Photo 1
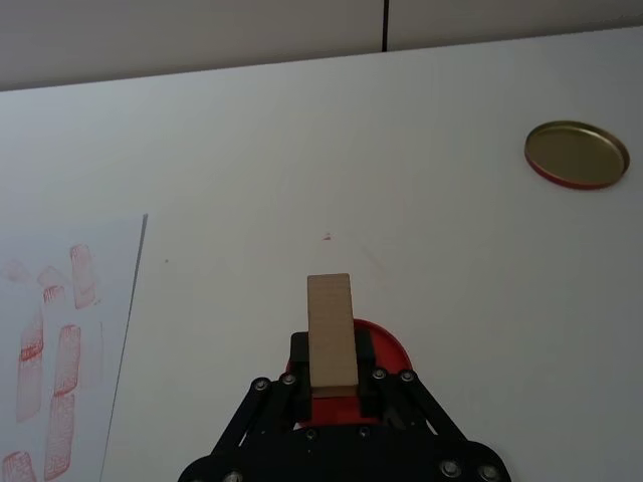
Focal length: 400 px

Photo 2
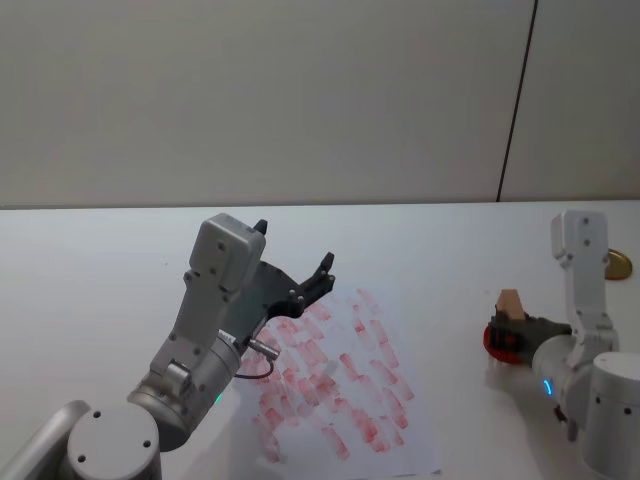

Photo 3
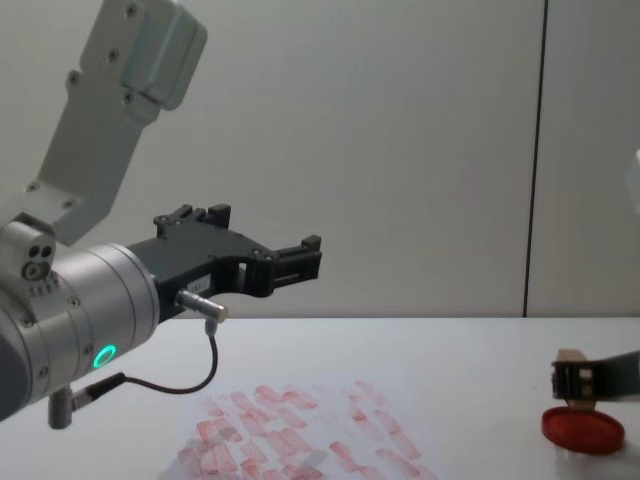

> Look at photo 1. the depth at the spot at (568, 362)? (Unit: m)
0.198 m.
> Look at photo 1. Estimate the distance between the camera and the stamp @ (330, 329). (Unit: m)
0.157 m.
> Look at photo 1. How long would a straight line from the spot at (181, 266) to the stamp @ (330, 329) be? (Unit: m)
0.133 m.
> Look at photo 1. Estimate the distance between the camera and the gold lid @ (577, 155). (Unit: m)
0.271 m.
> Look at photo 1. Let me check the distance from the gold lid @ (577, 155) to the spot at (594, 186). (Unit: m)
0.031 m.
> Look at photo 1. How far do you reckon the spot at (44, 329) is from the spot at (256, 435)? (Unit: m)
0.185 m.
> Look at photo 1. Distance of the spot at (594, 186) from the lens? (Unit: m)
0.253 m.
